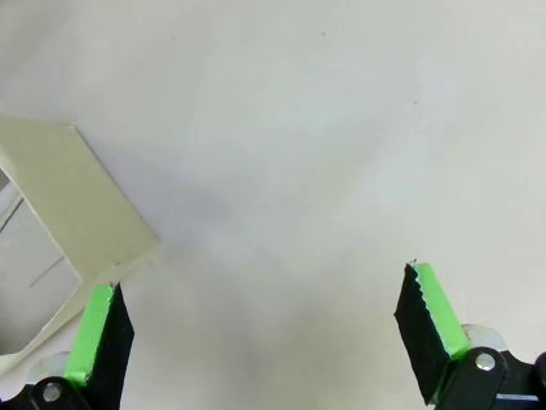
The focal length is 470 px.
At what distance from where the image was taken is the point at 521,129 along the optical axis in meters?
0.229

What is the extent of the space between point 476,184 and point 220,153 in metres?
0.134

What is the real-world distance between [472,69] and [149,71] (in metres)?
0.172

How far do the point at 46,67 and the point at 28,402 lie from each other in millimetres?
211

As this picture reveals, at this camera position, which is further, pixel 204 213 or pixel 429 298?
pixel 204 213

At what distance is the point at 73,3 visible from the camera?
241 mm

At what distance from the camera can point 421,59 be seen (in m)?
0.231

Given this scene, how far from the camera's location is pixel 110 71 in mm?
241

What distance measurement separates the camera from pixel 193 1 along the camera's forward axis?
23.7 cm

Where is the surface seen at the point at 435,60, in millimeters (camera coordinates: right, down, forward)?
(86, -74, 231)

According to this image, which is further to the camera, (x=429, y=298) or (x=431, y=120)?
(x=431, y=120)

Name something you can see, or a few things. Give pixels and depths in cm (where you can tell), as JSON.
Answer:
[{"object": "carrier", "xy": [16, 203]}, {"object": "table", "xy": [342, 47], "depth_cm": 23.3}]

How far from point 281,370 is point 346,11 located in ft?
0.627

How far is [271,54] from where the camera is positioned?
9.28 inches

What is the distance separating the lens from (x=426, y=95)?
0.231 metres

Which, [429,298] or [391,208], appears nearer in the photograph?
[429,298]

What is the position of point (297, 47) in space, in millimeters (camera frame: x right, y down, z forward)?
(13, -81, 235)

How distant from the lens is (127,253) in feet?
0.647
